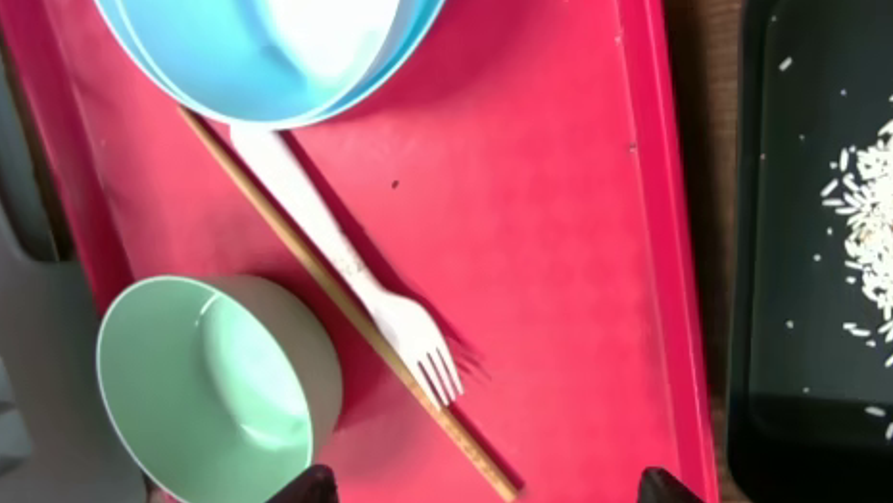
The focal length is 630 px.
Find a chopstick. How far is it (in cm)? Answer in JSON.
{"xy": [319, 269], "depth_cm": 28.6}
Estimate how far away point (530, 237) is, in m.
0.253
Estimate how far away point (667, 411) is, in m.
0.255
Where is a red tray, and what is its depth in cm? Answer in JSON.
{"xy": [498, 171], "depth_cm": 25.0}
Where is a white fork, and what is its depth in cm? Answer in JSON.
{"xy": [408, 327], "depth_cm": 27.8}
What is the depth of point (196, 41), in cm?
24.9
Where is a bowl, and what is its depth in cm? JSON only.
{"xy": [216, 361], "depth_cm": 32.7}
